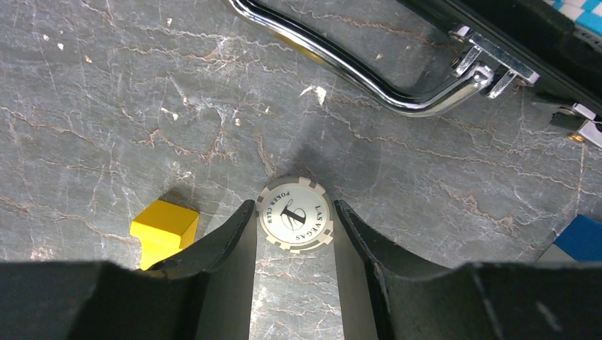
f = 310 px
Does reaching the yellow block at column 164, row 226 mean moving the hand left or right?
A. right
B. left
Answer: B.
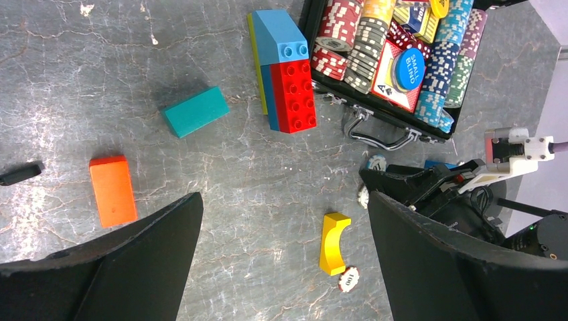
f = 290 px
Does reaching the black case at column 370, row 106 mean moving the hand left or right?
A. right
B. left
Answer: A.
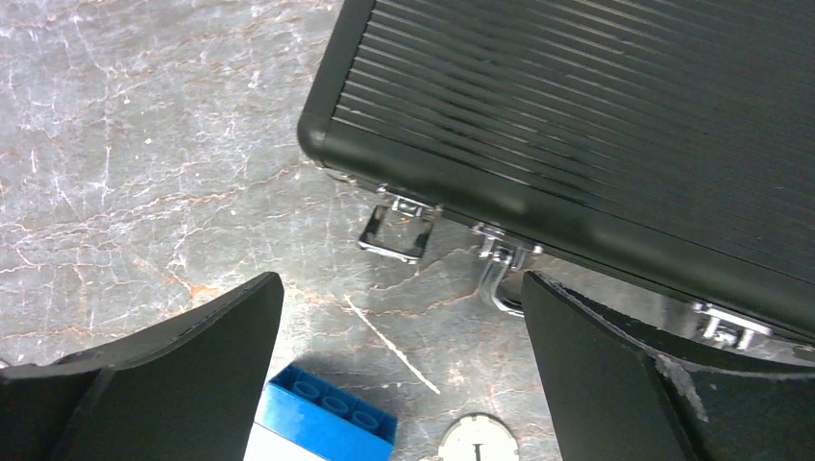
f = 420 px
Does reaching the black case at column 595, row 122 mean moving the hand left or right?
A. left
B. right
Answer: B.
